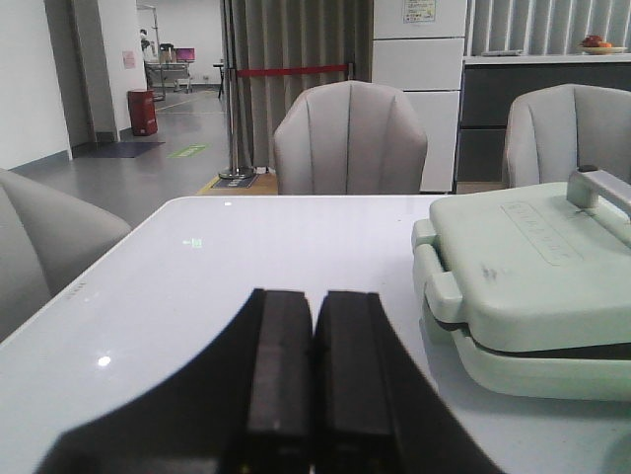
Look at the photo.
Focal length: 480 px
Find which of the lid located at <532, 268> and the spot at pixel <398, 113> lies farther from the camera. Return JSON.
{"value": "spot at pixel <398, 113>"}
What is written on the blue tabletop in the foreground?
The tabletop is white, with no visible writing.
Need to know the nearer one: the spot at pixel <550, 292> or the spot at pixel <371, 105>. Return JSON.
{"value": "spot at pixel <550, 292>"}
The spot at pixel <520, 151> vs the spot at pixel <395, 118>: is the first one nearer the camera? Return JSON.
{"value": true}
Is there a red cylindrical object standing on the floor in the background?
Yes, a red cylindrical object stands on the floor in the background.
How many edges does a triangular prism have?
Nine edges.
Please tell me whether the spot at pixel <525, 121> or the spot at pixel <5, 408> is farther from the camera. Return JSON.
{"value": "spot at pixel <525, 121>"}
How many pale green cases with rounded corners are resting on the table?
There is one pale green case on the table.
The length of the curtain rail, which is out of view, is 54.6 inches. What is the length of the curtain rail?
The length of the curtain rail is 54.6 inches.
